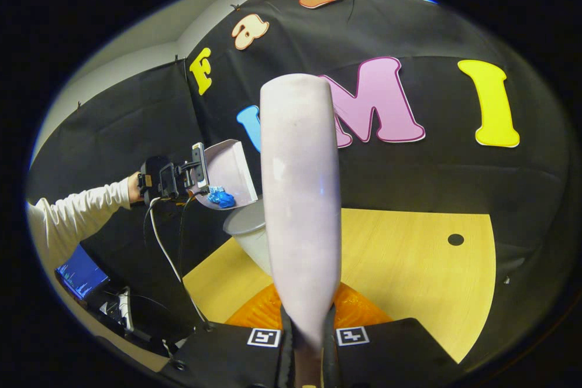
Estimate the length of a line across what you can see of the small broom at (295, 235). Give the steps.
True span ≈ 3.8 cm
Opposite edges: (266, 237), (340, 233)
Apparent span = √((340 - 266)² + (237 - 233)²) = 74 px
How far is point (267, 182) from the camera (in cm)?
9.0
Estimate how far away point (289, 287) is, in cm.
9.1
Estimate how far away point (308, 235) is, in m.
0.087
